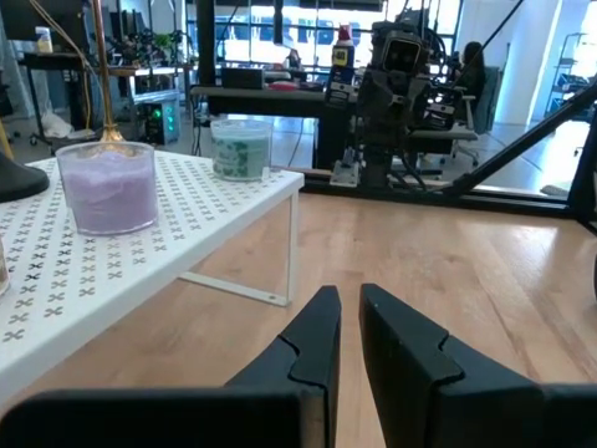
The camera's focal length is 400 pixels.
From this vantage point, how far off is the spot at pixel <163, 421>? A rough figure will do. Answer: 0.04m.
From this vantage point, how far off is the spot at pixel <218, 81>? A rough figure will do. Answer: 1.10m.
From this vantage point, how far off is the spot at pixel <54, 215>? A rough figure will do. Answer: 0.24m.
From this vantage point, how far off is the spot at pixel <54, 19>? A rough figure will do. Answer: 3.51m.
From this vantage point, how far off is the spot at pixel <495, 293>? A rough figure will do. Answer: 0.45m.
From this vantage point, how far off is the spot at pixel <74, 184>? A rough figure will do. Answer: 0.21m.
